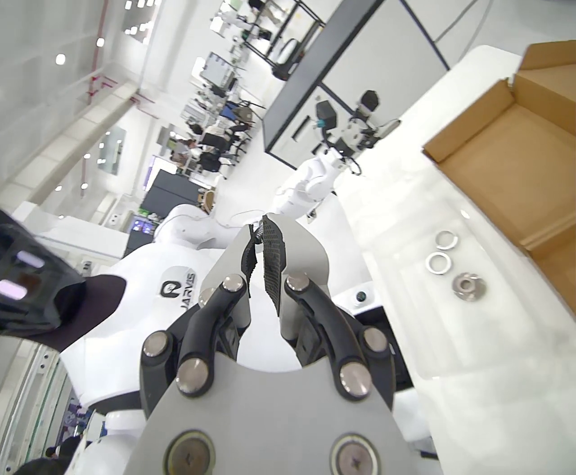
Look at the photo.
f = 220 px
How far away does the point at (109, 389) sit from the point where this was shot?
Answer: 30 cm
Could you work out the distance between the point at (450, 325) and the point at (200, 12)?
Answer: 684 cm
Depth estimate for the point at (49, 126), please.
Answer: 442 cm
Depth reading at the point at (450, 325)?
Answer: 41 cm
